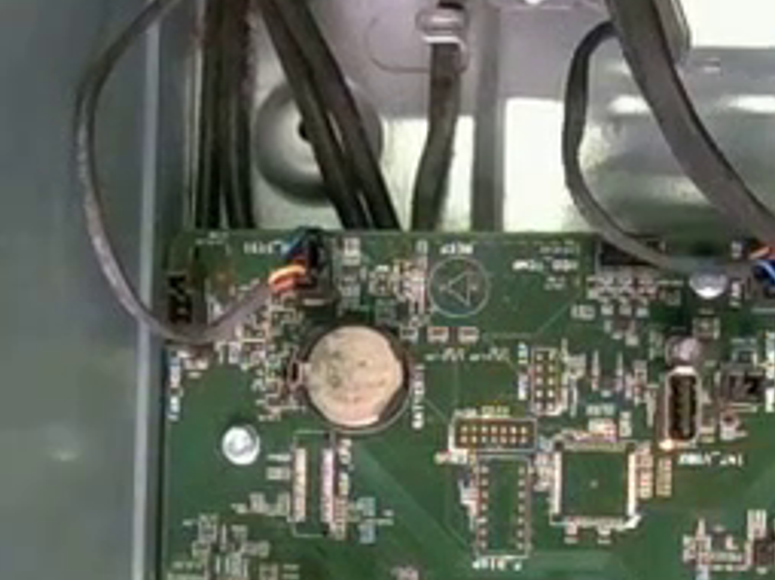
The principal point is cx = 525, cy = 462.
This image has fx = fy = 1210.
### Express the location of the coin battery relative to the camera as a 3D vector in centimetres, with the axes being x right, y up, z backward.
[-3.3, 1.9, -24.1]

